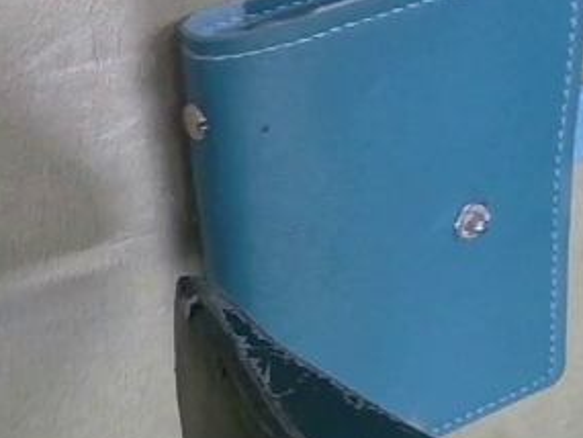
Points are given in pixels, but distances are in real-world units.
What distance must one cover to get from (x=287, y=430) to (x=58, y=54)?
8.1cm

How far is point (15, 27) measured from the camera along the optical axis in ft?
0.44

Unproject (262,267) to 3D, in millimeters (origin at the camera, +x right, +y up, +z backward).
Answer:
(-6, -8, -161)

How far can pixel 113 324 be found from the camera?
0.560 ft

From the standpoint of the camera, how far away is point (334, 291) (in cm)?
17.2

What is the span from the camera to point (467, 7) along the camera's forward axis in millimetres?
160

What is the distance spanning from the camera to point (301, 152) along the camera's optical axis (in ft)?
0.51

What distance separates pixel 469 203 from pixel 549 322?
4.4 cm

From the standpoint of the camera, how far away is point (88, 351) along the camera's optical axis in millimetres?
170

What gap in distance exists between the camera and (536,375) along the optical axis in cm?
21.5

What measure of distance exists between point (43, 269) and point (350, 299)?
0.192ft

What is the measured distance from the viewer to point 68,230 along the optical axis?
0.16m

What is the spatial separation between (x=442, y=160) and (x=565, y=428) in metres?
0.13

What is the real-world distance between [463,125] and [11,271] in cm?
8.7

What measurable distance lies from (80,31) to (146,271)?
50 millimetres

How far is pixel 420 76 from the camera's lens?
161 millimetres

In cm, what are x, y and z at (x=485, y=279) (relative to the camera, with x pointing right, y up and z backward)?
(3.7, -1.2, -19.2)

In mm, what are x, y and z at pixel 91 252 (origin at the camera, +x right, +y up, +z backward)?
(-37, -6, -160)
